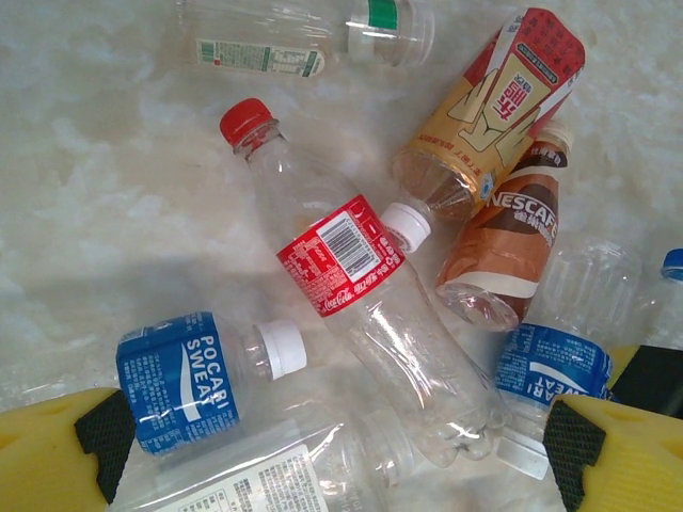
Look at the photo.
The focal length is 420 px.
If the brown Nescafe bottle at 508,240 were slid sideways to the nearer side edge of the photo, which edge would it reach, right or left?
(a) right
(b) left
a
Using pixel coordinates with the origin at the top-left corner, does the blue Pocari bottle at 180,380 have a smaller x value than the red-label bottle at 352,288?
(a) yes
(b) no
a
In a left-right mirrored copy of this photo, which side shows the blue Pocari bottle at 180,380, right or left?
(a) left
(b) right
b
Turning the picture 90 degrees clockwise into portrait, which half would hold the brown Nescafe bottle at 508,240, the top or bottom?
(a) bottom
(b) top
a
